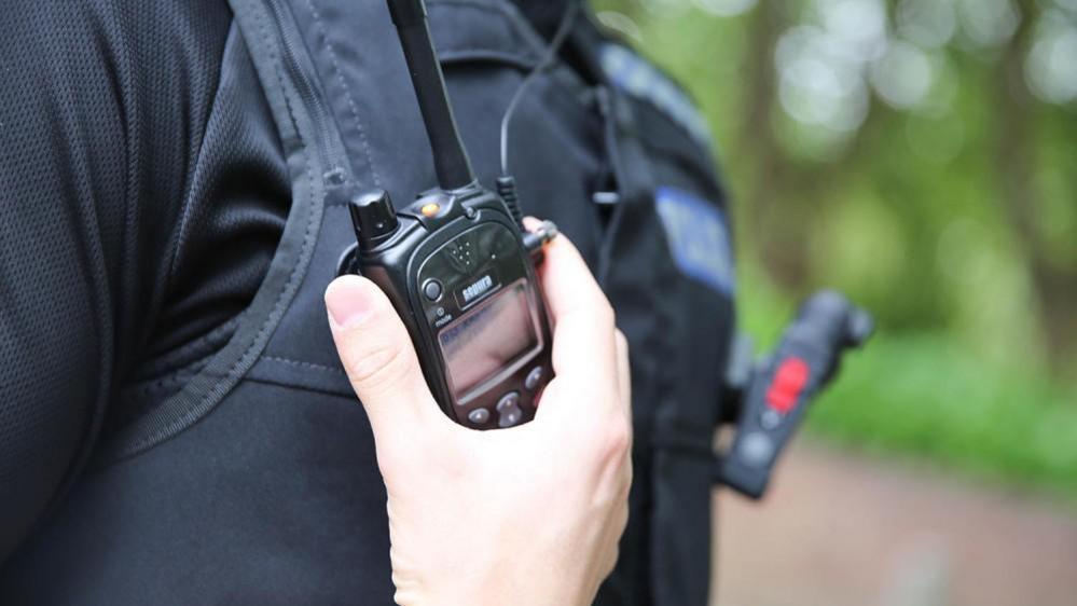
The true length of the radio lcd screen seen at (488, 339), not its pixel size, is 4.3 cm.
